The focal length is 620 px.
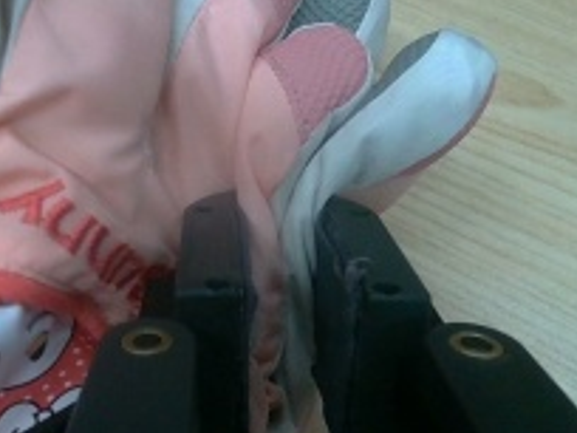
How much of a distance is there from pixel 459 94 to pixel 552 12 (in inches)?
4.40

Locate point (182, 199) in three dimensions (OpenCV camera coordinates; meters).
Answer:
(-0.017, -0.003, 0.096)

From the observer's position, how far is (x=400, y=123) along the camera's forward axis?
88mm

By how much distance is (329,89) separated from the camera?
90mm

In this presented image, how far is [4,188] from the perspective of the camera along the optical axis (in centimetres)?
7.5

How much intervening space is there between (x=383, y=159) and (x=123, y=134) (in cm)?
3.8

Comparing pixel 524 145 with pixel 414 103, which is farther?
pixel 524 145

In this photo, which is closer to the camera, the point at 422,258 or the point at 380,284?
the point at 380,284

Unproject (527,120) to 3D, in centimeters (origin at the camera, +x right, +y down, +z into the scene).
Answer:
(5.9, -2.4, 16.1)

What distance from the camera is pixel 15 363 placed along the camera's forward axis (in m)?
0.08

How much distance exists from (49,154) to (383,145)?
47 millimetres

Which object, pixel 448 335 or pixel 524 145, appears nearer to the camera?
pixel 448 335

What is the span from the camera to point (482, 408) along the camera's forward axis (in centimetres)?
6.1

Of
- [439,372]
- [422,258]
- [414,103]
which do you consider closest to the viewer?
[439,372]

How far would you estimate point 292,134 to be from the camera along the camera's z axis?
89 mm

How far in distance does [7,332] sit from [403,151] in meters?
0.06

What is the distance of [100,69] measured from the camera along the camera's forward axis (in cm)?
7.9

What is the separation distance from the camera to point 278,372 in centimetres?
9.1

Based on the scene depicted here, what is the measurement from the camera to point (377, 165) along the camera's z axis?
93 millimetres

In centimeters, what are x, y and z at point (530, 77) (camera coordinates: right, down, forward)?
(6.2, -3.6, 16.8)

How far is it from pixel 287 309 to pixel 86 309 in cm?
2.9

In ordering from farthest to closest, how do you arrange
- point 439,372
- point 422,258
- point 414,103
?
1. point 422,258
2. point 414,103
3. point 439,372
